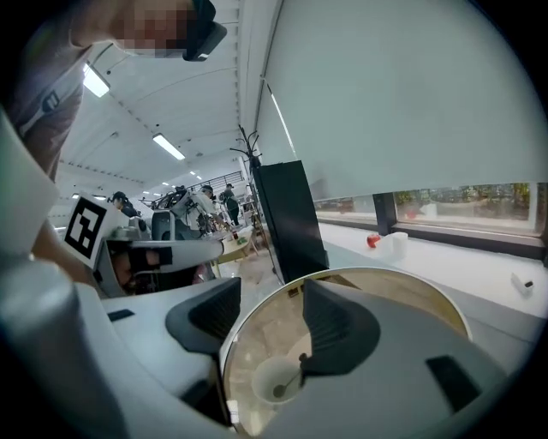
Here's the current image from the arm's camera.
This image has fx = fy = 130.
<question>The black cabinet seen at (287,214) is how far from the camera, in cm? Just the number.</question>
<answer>93.6</answer>
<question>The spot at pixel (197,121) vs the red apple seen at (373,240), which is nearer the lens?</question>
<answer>red apple seen at (373,240)</answer>
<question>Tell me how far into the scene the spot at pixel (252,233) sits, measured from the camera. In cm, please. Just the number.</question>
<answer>194.5</answer>
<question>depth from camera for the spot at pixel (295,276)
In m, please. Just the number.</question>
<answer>0.982</answer>
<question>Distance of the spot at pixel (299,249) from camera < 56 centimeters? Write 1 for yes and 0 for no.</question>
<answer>0</answer>
